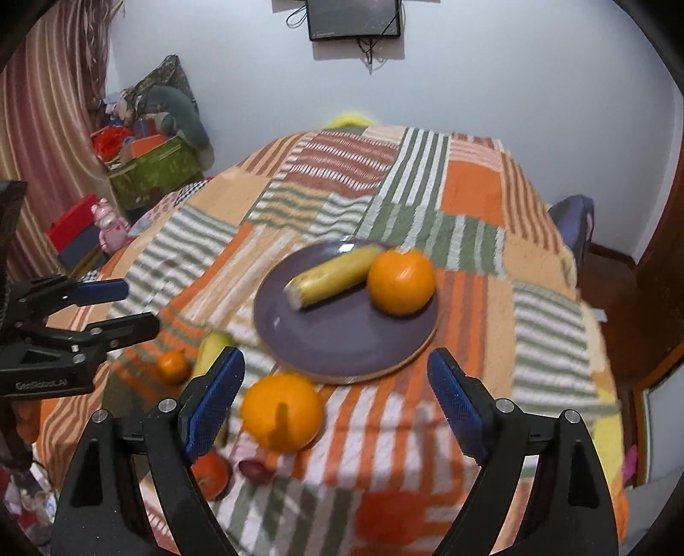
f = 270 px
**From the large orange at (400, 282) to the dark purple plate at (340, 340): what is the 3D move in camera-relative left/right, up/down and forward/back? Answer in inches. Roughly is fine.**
2 inches to the left, then 2 inches down, then 0 inches forward

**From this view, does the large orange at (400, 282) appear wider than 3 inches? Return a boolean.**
false

